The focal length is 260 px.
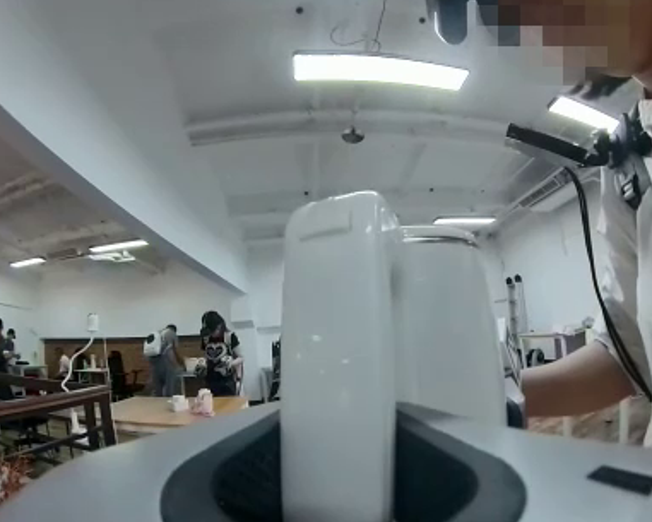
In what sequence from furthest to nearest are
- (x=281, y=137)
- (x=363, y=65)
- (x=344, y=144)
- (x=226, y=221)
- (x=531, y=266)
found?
1. (x=531, y=266)
2. (x=226, y=221)
3. (x=344, y=144)
4. (x=281, y=137)
5. (x=363, y=65)

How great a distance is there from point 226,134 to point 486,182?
4202 millimetres

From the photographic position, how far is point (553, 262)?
4016 mm

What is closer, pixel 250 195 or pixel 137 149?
pixel 137 149

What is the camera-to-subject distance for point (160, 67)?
1.781 metres

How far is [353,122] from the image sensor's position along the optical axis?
2.736 meters

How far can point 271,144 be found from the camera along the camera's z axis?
9.982 ft

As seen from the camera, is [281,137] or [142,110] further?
[281,137]

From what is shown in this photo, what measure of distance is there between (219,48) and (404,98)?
1.917m

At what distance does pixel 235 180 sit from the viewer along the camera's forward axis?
11.883 feet

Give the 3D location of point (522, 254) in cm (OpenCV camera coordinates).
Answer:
(431.2, -20.3, 486.9)

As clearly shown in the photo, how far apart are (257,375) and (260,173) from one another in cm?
353.2

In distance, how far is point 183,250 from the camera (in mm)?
2425

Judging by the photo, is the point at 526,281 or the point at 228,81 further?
the point at 526,281

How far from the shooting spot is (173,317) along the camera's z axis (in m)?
4.683

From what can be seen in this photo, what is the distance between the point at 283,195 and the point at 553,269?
5.213 metres

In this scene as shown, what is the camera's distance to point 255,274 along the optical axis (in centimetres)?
502.6

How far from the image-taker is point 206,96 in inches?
89.57

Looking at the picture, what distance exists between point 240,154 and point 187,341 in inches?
144.79

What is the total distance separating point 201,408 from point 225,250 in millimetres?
2622

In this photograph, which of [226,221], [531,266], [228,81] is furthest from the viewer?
[531,266]

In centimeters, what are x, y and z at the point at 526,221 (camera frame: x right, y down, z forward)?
(426.5, -89.8, 469.8)

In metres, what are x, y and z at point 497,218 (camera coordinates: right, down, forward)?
(3.140, -0.825, 4.235)
